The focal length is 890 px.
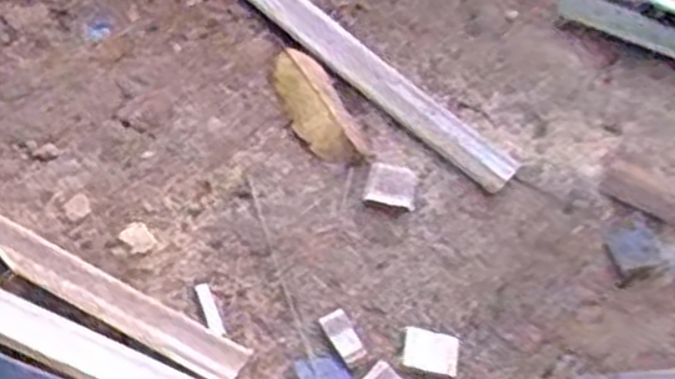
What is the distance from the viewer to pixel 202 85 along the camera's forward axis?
1.967 ft

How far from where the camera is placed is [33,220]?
52.7 centimetres

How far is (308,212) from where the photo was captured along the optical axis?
0.558 meters

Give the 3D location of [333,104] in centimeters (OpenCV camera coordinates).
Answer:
(-0.3, -5.8, 60.9)

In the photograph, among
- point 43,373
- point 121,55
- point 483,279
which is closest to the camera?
point 43,373

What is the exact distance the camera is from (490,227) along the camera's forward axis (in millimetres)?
568

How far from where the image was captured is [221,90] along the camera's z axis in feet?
1.968

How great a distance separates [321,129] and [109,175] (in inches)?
5.65

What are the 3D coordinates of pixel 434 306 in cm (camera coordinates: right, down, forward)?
(5.6, 6.9, 53.9)

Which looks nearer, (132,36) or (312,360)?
(312,360)

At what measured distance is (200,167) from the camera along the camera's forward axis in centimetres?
56.7

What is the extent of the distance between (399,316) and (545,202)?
12.9 centimetres

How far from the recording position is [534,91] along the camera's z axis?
635mm

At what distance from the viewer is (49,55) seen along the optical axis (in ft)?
1.950

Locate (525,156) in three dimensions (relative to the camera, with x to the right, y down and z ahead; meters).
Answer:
(0.122, -0.022, 0.605)

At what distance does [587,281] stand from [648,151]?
11.8 cm

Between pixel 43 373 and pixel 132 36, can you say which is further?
pixel 132 36

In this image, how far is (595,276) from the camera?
0.562 meters

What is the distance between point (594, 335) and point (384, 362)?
12.6cm

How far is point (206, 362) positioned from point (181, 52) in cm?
23.4

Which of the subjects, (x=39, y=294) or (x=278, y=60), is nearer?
(x=39, y=294)

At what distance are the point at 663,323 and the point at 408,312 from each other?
150 mm

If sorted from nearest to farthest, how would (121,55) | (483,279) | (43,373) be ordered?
(43,373) → (483,279) → (121,55)
